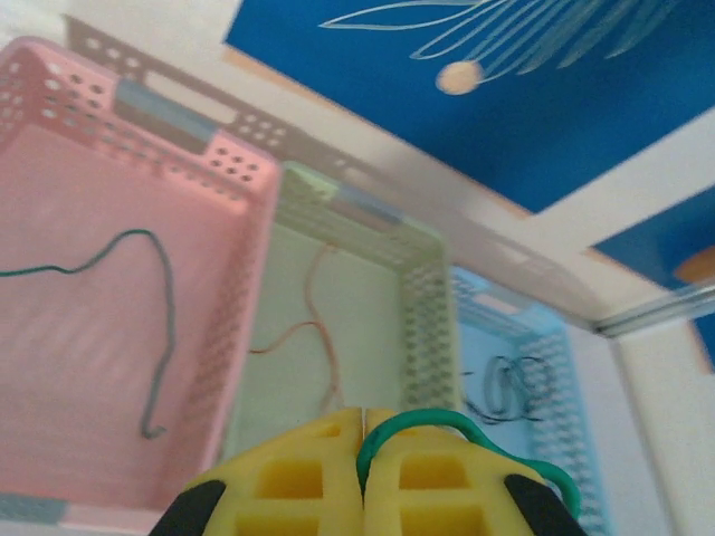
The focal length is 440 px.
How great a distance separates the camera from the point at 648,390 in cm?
76.5

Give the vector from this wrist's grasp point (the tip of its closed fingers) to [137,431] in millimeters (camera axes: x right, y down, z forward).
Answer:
(-158, 82, 217)

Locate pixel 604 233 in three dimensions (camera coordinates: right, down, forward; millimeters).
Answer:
(339, -46, 600)

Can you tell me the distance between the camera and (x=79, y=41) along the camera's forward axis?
14.27 inches

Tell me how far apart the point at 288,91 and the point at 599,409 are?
65.5 centimetres

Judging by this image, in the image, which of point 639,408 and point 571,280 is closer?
point 571,280

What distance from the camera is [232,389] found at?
0.931 ft

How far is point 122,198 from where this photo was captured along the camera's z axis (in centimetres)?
38.1

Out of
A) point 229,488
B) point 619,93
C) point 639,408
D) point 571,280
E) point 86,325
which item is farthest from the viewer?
point 639,408

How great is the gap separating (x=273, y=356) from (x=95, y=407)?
0.14 meters

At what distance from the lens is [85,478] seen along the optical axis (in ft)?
0.93

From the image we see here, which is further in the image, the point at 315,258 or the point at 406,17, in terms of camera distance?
the point at 315,258

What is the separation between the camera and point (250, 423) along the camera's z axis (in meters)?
0.36

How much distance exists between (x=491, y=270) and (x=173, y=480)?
20.81 inches

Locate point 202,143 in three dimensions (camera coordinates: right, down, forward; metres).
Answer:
(-0.134, -0.107, 0.377)

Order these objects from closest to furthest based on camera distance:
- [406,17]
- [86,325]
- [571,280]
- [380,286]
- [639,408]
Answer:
[86,325], [406,17], [380,286], [571,280], [639,408]

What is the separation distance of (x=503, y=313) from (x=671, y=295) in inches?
15.87

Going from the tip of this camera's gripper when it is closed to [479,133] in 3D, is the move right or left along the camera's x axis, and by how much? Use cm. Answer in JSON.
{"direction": "right", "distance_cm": 12.3}

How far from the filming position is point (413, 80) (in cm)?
39.7

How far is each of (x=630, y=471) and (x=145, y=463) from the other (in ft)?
2.26

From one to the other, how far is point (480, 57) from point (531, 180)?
0.18 m

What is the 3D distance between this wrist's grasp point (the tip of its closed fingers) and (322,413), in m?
0.33

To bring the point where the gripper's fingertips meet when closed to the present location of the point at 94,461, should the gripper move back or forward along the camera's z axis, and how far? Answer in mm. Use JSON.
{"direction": "forward", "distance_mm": 196}

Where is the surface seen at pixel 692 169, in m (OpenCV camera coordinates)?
(0.381, -0.112, 0.496)

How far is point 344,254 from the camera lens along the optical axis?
50.7 centimetres

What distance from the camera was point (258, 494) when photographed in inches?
2.44

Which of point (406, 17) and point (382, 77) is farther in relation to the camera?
point (382, 77)
